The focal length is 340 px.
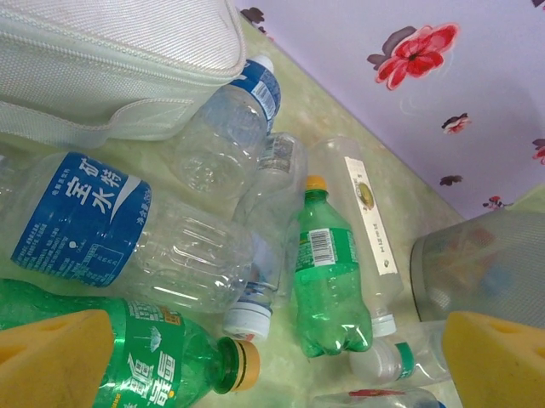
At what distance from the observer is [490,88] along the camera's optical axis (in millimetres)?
501

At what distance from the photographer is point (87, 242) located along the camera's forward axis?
0.156m

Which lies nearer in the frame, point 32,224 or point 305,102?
point 32,224

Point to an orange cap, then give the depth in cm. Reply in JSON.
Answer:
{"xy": [247, 365], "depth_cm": 20.3}

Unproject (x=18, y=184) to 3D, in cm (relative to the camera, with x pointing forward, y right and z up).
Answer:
(15.5, -11.9, 0.9)

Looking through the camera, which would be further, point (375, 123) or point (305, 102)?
point (375, 123)

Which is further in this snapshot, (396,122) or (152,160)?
(396,122)

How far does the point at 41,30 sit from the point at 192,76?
75 mm

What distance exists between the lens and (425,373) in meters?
0.321

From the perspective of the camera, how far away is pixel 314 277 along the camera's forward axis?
0.897ft

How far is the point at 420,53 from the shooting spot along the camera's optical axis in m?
0.471

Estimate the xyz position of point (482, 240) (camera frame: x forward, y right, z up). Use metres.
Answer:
(0.413, 0.261, -0.045)

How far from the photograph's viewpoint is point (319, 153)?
0.357 metres

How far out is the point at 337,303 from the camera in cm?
26.3

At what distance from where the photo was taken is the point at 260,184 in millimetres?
270

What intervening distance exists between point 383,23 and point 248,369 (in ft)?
1.482

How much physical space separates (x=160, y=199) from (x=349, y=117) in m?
0.397

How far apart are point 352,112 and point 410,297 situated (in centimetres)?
31.1
